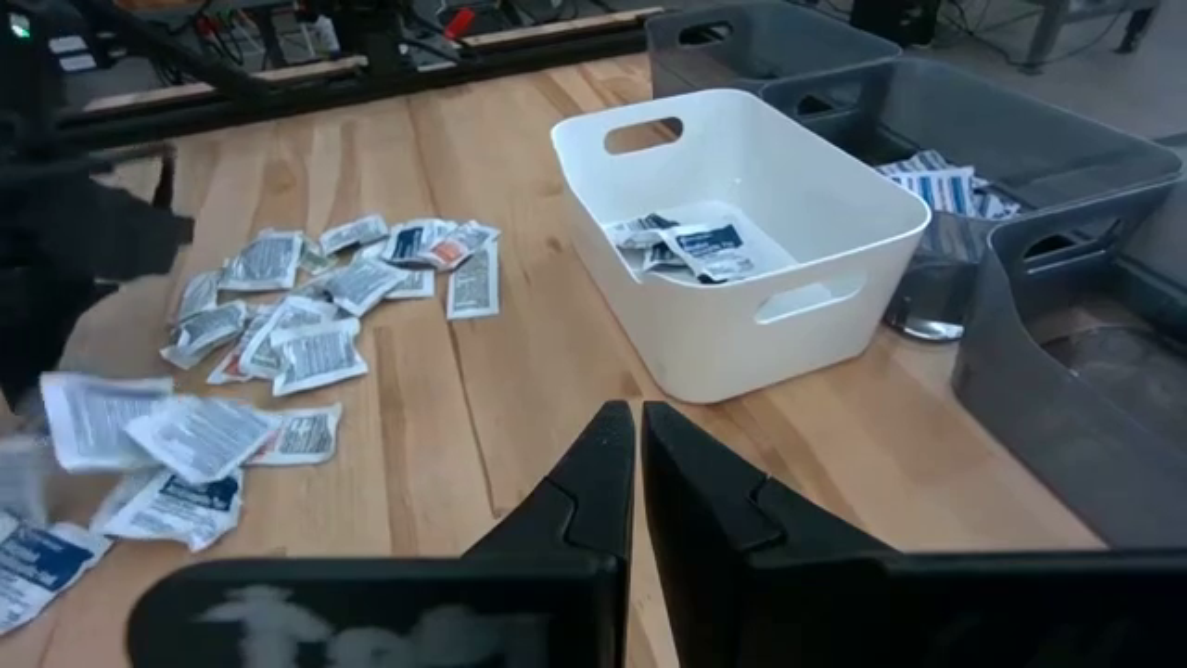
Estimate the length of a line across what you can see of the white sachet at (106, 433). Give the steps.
Real size ≈ 4.2 cm
Endpoints: (106, 381), (106, 470)
Size in pixels = 470 − 381 = 89 px
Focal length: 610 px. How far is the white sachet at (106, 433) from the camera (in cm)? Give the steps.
Distance from the camera = focal length × real size / size in pixels = 610 × 4.2 / 89 = 28.8 cm
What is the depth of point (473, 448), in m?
0.294
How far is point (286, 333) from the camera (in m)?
0.356
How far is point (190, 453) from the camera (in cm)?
29.0
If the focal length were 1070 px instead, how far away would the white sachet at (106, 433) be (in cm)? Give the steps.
Distance from the camera = focal length × real size / size in pixels = 1070 × 4.2 / 89 = 50.5 cm
